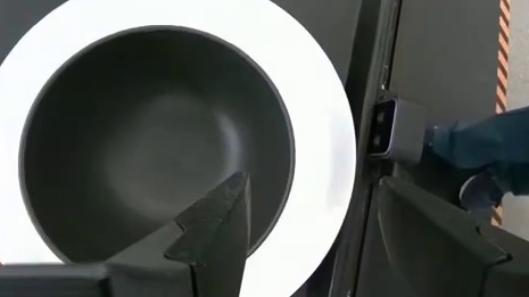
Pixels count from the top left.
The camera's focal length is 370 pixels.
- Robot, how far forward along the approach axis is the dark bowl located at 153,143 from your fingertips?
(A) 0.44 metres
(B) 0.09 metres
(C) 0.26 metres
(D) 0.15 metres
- D
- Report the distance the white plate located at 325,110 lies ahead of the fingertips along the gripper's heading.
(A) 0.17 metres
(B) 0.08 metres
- A
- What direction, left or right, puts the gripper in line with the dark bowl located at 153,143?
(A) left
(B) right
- A
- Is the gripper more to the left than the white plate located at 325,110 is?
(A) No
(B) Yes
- B
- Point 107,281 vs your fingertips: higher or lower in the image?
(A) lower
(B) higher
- A
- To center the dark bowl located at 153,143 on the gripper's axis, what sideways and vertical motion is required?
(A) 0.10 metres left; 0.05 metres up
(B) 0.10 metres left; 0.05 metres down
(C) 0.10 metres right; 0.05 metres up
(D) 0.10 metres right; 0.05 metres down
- B
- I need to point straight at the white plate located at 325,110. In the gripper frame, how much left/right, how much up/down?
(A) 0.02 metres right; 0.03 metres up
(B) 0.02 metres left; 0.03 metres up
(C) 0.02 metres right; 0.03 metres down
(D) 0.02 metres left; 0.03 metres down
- C
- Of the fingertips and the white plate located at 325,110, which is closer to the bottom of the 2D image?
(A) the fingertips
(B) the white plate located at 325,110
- A
